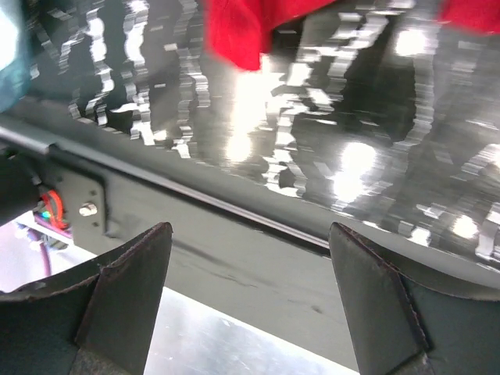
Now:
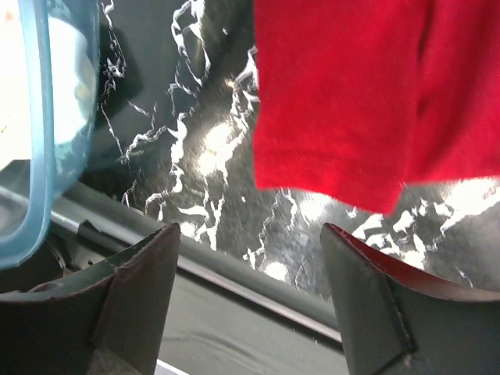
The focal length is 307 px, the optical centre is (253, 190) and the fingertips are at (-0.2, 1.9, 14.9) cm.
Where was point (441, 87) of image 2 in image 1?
out of view
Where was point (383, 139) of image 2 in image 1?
out of view
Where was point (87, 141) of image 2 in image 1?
[24, 57]
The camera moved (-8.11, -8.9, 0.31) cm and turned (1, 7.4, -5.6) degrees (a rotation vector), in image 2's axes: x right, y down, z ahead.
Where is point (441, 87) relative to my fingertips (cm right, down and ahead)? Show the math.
In image 1: out of view, so can't triangulate
Estimated depth ~ 15.7 cm
Right of the camera ~ 9.8 cm
Down from the camera ~ -5.4 cm
Offset = (right, down, depth) - fingertips = (9.8, -5.4, 15.7) - (-0.2, 1.9, 14.9) = (10.0, -7.3, 0.8) cm
Between the fingers? no
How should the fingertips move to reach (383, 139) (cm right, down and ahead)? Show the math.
In image 1: out of view, so can't triangulate
Estimated depth ~ 17.2 cm
Right of the camera = (x - centre x) * depth / focal length = (383 - 253) * 17.2 / 307 = 7.3 cm
Down from the camera = (y - centre y) * depth / focal length = (139 - 190) * 17.2 / 307 = -2.9 cm
Offset = (right, down, depth) - fingertips = (7.3, -2.9, 17.2) - (-0.2, 1.9, 14.9) = (7.5, -4.8, 2.3) cm
Between the fingers? no
